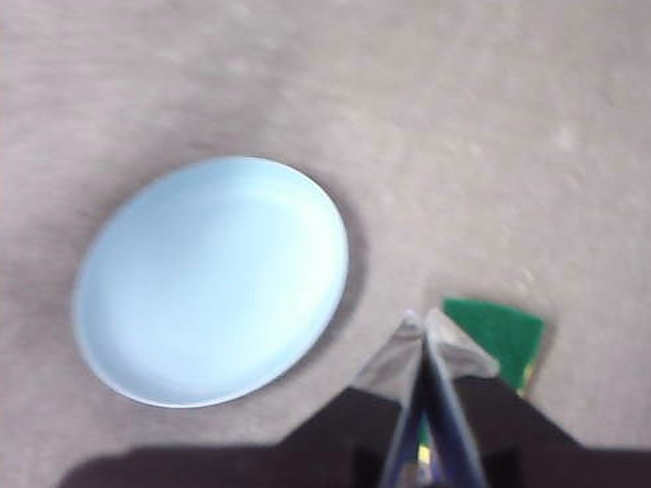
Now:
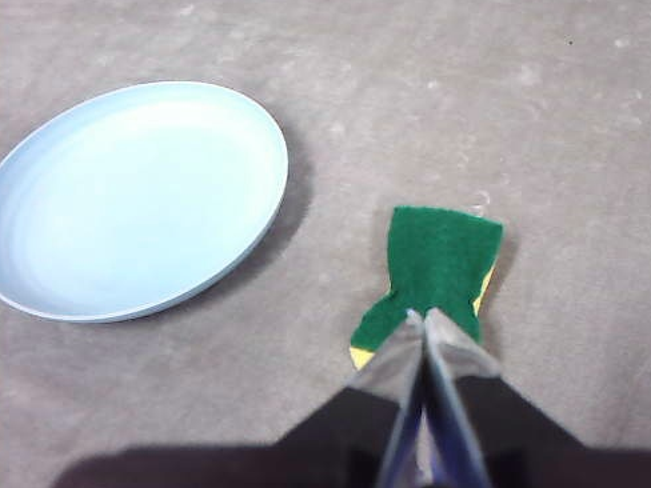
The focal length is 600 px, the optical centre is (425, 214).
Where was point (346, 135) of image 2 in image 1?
[396, 206]
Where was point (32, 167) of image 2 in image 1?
[119, 248]
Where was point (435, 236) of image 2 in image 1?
[482, 333]
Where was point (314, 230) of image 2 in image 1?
[371, 308]
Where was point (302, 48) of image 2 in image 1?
[350, 108]
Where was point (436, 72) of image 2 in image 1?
[478, 134]
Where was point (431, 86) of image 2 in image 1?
[474, 150]
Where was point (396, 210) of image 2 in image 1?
[446, 300]
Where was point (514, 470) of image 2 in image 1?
on the gripper
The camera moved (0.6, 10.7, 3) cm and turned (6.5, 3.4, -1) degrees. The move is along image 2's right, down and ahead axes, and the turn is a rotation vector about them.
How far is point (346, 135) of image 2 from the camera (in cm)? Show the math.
Same point in image 1: (396, 206)
Lens distortion: small
Corrected for the turn = (396, 206) rotated by (-6.5, -3.4, 1) degrees = (359, 274)
Disparity in y = 274 − 135 = 139 px
Pixels from centre = 274 − 214 = 60 px
Depth = (focal length × move down − pixels from centre × move ahead) ÷ disparity = (600 × 10.7 − 60 × 3) ÷ 139 = (6420 − 180) ÷ 139 = 6240 ÷ 139 = 44.9 cm
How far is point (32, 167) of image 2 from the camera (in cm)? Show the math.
Same point in image 1: (119, 248)
Lens distortion: small
Corrected for the turn = (119, 248) rotated by (-6.5, -3.4, 1) degrees = (67, 313)
Disparity in y = 313 − 167 = 146 px
Pixels from centre = 313 − 214 = 99 px
Depth = (focal length × move down − pixels from centre × move ahead) ÷ disparity = (600 × 10.7 − 99 × 3) ÷ 146 = (6420 − 297) ÷ 146 = 6123 ÷ 146 = 41.9 cm
